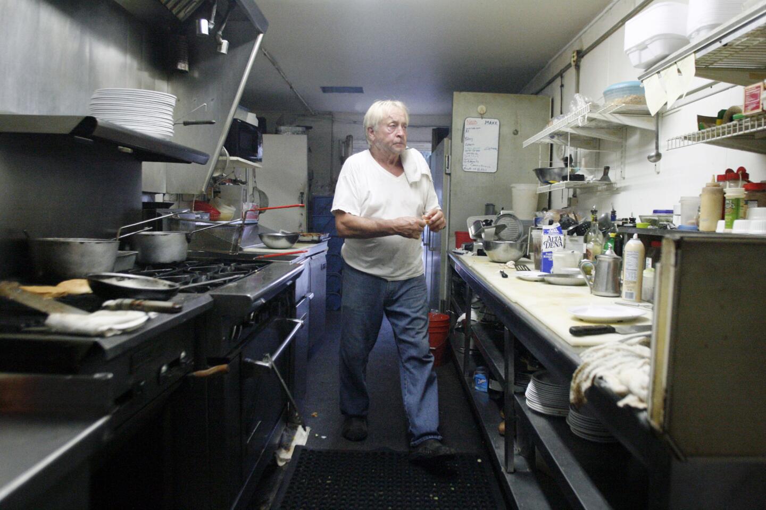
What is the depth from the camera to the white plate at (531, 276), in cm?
188.6
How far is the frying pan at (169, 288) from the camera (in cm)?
107.5
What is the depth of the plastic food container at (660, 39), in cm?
165.9
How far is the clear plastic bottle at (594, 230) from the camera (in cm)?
201.2
